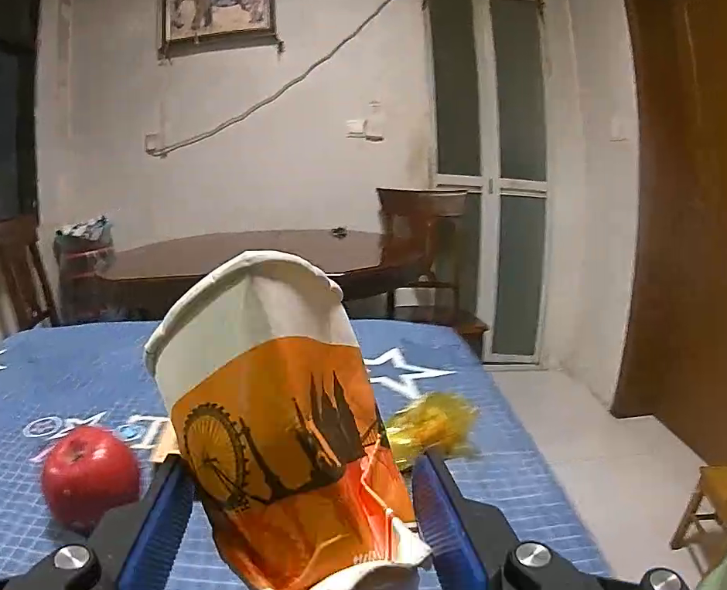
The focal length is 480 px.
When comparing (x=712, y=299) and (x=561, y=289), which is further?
(x=561, y=289)

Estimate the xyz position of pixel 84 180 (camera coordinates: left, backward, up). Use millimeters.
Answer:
(1438, -2159, 650)

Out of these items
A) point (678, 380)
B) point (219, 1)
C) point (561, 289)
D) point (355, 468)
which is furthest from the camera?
point (561, 289)

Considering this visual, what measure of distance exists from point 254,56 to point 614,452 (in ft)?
7.617

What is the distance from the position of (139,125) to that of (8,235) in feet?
3.009

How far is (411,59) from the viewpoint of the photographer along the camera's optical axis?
2.094 metres

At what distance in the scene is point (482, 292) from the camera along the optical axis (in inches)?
95.09

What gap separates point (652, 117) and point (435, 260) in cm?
120.9

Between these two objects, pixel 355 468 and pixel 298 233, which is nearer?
pixel 355 468

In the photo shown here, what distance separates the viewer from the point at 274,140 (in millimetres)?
2153

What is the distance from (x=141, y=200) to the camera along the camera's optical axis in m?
2.193

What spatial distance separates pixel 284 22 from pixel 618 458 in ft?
7.776

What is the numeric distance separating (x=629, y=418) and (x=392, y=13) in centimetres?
216.2

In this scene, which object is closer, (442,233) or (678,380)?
(678,380)

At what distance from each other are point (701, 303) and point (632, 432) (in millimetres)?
611

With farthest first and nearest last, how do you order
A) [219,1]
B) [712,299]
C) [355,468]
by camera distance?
[219,1]
[712,299]
[355,468]

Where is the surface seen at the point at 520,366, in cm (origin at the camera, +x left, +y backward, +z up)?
(-85.6, -246.3, -36.6)

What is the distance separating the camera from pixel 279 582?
9.3 centimetres

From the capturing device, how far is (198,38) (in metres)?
2.004

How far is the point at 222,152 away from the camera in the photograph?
2156 millimetres

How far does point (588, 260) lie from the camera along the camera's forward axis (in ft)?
7.198

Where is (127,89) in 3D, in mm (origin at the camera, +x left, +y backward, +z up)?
(1157, -2061, 1095)

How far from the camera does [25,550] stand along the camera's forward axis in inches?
9.02
